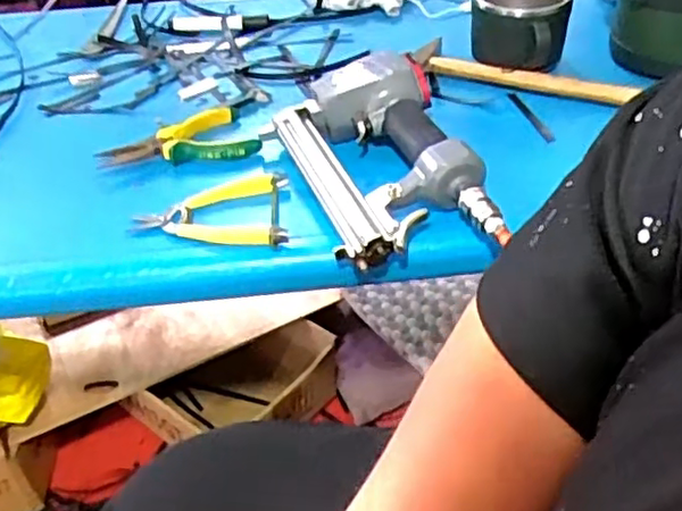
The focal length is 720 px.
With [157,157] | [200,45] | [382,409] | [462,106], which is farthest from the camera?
[382,409]

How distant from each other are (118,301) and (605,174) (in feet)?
1.39

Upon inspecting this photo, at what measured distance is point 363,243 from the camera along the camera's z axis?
54.2 centimetres

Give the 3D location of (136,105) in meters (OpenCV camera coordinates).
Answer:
(-0.231, -0.171, 0.814)

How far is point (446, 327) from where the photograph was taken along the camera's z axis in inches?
39.67

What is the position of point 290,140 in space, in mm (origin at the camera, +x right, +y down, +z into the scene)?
(-47, -108, 673)

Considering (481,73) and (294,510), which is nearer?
(294,510)

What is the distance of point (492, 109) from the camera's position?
0.76m

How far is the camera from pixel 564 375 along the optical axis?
29.3cm

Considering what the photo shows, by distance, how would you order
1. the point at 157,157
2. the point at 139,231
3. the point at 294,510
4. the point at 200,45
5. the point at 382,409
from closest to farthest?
the point at 294,510
the point at 139,231
the point at 157,157
the point at 200,45
the point at 382,409

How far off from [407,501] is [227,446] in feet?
0.57

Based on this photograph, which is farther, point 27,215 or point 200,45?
point 200,45

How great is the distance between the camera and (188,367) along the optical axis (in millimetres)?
1032

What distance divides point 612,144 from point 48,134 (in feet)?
2.06

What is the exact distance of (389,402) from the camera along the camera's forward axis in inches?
40.76

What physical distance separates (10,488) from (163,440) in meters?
0.21

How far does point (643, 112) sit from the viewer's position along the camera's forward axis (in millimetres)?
294

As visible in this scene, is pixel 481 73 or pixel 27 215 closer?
pixel 27 215

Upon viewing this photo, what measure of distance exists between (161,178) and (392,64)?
0.25m

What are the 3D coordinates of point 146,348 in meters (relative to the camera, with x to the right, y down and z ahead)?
(-0.278, 0.132, 1.024)

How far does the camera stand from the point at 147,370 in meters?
1.02

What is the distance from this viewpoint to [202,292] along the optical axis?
0.59 metres

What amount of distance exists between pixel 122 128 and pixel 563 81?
0.47 meters
